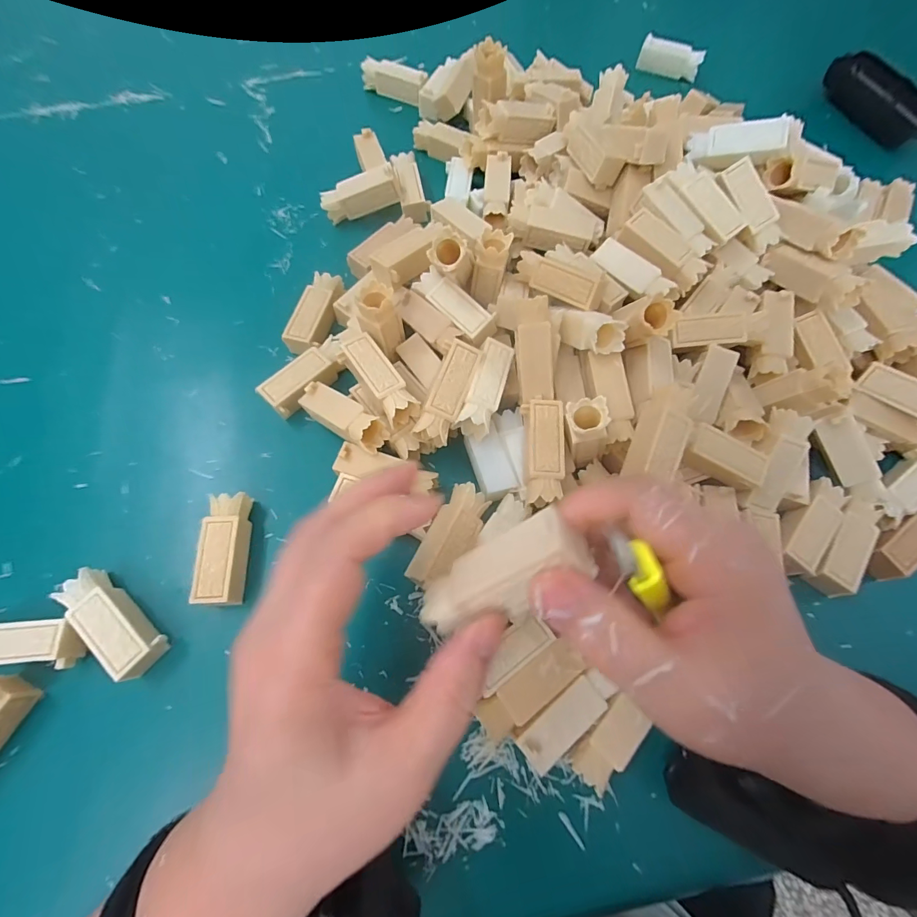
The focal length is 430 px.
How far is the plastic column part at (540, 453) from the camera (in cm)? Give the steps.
Opposite edges: (541, 399), (544, 506)
Actual span ≈ 6.3 cm
Span in pixels = √((544 − 541)² + (506 − 399)²) = 107 px
Distance = focal length × actual span / span in pixels = 430 × 6.3 / 107 = 25.3 cm
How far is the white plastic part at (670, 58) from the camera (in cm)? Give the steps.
Opposite edges: (639, 51), (698, 69)
Actual span ≈ 6.2 cm
Span in pixels = √((698 − 639)² + (69 − 51)²) = 62 px
Distance = focal length × actual span / span in pixels = 430 × 6.2 / 62 = 43.0 cm
